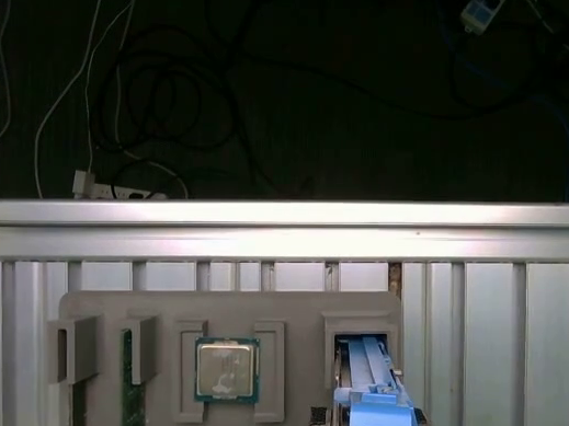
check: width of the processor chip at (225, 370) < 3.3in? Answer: Yes.
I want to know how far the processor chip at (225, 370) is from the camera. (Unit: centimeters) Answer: Approximately 25cm.
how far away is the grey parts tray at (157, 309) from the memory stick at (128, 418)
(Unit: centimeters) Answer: Approximately 6cm.
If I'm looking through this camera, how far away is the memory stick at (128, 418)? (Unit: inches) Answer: Approximately 10in.
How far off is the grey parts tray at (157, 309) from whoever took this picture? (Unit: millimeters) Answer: Approximately 263mm.
